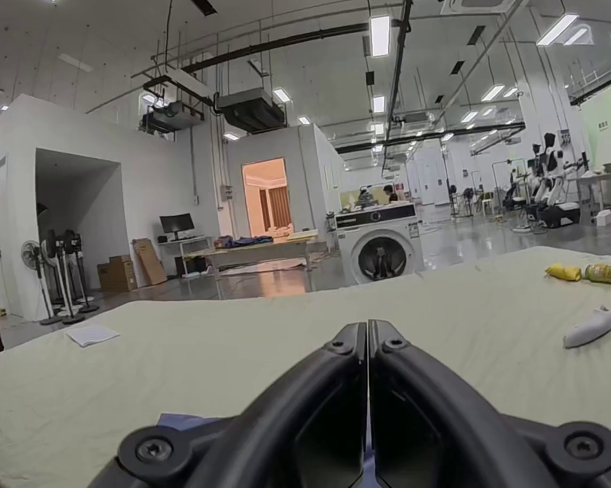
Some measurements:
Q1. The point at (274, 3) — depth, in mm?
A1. Roughly 4923 mm

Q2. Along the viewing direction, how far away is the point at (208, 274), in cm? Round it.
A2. Roughly 640 cm

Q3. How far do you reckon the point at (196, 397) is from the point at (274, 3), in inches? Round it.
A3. Roughly 267 in

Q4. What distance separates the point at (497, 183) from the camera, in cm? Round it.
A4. Roughly 686 cm

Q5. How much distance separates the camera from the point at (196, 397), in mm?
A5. Roughly 543 mm

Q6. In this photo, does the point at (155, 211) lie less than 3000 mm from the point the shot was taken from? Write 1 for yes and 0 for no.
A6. 0

